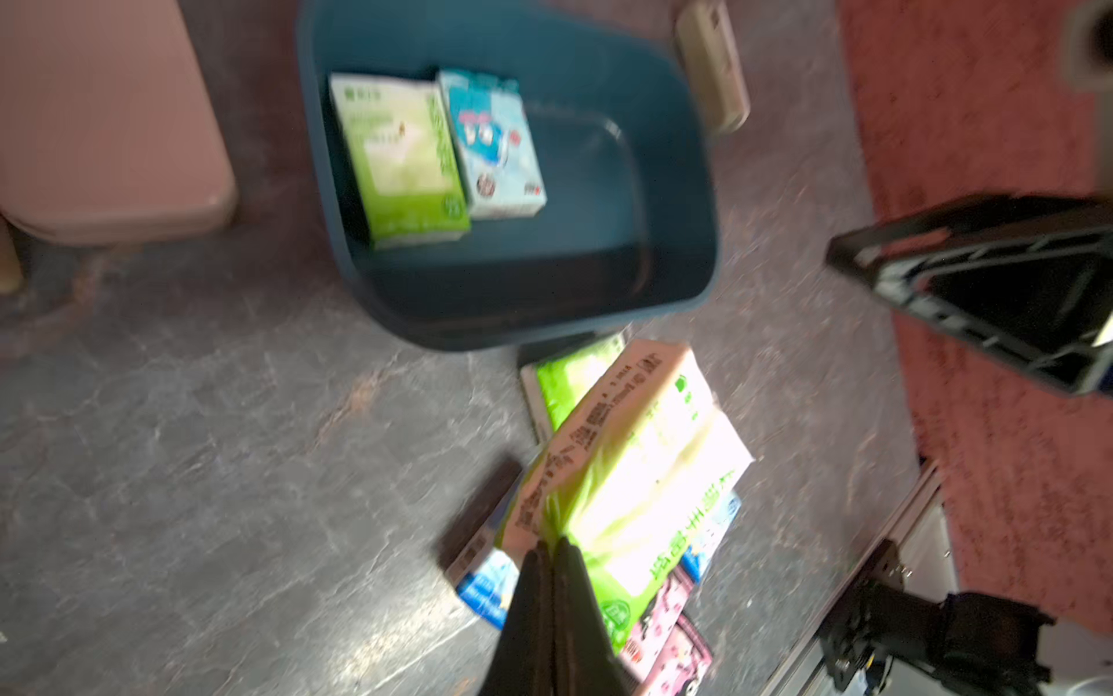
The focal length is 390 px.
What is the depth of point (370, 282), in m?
0.210
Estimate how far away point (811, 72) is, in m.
0.505
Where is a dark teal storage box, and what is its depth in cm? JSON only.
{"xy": [612, 259], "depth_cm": 30.3}
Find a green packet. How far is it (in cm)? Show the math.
Location: (388, 112)
Endpoints: (352, 167), (451, 143)
Size in pixels = sqrt((451 - 352)^2 + (167 - 143)^2) = 102 px
Real size: about 5.1 cm
Depth = focal length * real size / size in pixels = 390 * 5.1 / 102 = 19.5 cm
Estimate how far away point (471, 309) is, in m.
0.241
